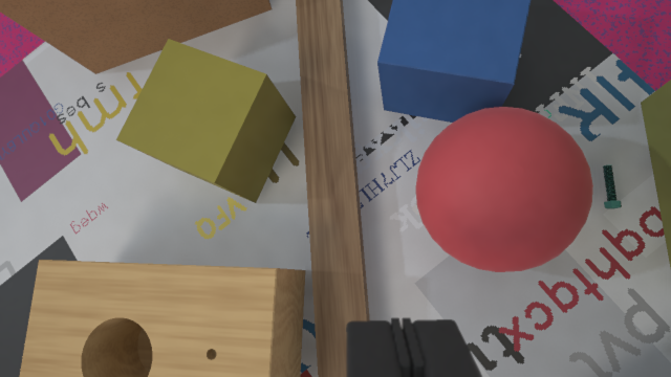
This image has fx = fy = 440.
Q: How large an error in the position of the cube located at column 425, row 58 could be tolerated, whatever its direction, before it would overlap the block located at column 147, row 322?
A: About 4 in.
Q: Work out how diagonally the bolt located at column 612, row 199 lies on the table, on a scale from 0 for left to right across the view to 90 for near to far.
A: About 90 degrees.
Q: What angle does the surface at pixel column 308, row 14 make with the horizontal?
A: About 0 degrees.
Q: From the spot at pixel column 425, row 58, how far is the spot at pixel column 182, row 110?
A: About 4 in.
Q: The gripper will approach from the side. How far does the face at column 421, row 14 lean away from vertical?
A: About 90 degrees.
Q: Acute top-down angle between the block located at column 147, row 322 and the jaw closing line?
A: About 3 degrees.
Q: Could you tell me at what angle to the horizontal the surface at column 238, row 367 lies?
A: About 0 degrees.
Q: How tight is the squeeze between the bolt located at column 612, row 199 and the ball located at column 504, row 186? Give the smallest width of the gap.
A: About 1 in.
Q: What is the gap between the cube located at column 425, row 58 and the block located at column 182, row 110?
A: About 2 in.
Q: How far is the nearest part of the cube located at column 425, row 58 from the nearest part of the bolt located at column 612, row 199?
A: About 2 in.
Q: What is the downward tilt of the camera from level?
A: About 75 degrees.
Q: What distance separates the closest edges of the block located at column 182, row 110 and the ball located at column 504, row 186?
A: About 3 in.
